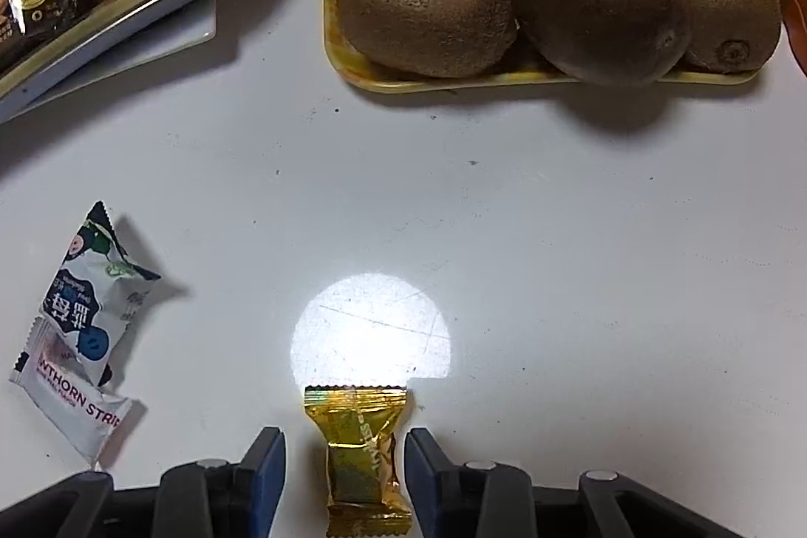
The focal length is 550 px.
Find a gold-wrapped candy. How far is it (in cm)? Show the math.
Pixel: (358, 420)
Edges: (354, 387), (361, 535)
Span in pixels = sqrt((361 - 354)^2 + (535 - 387)^2) = 148 px
Actual span: about 5.0 cm
Depth = focal length * actual span / span in pixels = 550 * 5.0 / 148 = 18.6 cm
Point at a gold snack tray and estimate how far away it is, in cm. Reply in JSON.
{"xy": [522, 66], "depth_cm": 18.4}
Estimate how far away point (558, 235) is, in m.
0.185
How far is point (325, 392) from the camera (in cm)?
18.3
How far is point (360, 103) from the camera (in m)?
0.210
